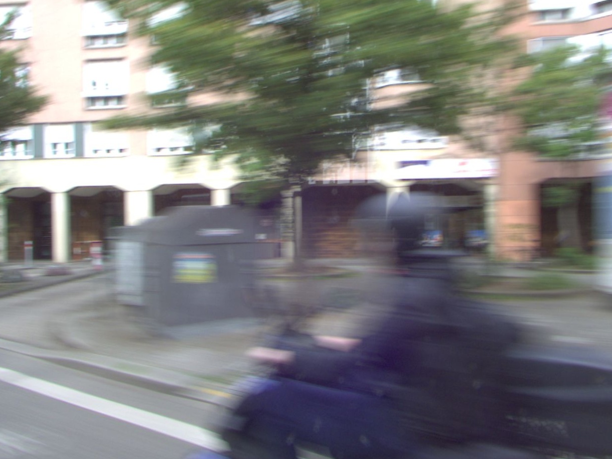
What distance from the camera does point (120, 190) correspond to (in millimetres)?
24617

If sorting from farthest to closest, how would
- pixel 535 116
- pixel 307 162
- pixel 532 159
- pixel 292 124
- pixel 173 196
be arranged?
1. pixel 173 196
2. pixel 532 159
3. pixel 535 116
4. pixel 307 162
5. pixel 292 124

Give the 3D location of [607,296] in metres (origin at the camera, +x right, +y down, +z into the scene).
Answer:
(6.40, 1.38, 10.59)

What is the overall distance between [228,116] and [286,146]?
1.28 meters

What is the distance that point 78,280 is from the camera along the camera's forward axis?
49.3 feet

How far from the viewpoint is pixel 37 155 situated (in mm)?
22484

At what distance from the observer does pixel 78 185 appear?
2225 cm

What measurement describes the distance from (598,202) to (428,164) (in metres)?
8.14

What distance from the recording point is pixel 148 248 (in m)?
7.02

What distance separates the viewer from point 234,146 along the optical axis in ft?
22.9

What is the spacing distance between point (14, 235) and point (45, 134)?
6.11 m

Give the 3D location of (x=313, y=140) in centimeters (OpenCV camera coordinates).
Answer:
(12, -149, 859)

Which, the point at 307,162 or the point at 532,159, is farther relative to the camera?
the point at 532,159

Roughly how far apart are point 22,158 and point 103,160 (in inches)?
160

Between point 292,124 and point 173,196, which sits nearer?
point 292,124

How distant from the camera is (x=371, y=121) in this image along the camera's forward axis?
8005mm

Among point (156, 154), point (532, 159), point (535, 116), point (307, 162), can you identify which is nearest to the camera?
point (307, 162)

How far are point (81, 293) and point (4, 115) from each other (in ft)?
16.4

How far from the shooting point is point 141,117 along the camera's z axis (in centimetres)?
677

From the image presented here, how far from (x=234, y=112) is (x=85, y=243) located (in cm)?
2146

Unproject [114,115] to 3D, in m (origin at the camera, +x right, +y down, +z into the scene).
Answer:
(-2.67, -1.52, 6.75)

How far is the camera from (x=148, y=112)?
685cm

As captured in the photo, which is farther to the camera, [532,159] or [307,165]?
[532,159]
